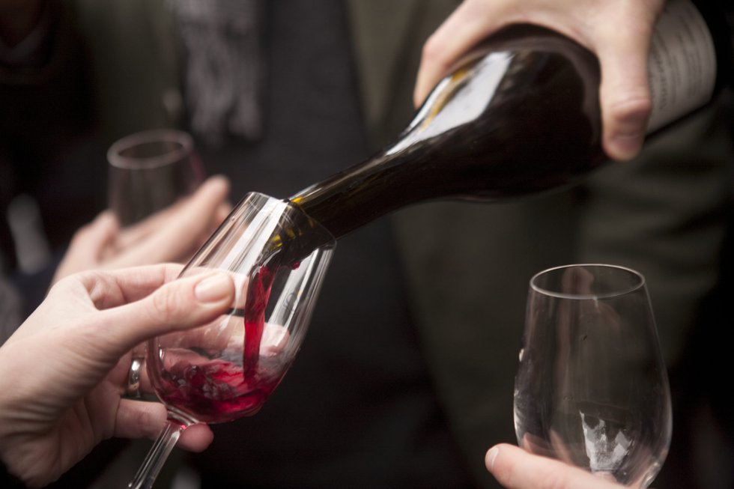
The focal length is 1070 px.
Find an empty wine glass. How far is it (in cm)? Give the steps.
Pixel: (594, 374)
Endpoints: (574, 266), (613, 480)
Span in pixels = sqrt((613 - 574)^2 + (480 - 266)^2) = 218 px
Actual span: about 10.5 cm
Distance from the camera = focal length * actual span / span in pixels = 1070 * 10.5 / 218 = 51.5 cm
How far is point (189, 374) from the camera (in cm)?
51.7
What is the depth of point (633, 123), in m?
0.582
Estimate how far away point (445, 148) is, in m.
0.641
